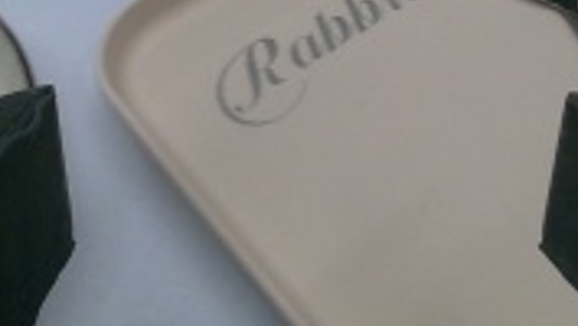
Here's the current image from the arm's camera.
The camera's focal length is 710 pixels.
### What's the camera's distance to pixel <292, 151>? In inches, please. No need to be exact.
9 inches

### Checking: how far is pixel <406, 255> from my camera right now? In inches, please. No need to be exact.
8 inches

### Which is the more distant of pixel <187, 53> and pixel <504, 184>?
pixel <187, 53>

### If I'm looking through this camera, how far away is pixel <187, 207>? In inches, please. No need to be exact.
8 inches

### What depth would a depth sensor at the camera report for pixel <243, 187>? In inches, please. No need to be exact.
8 inches

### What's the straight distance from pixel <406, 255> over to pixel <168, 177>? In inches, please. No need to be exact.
3 inches

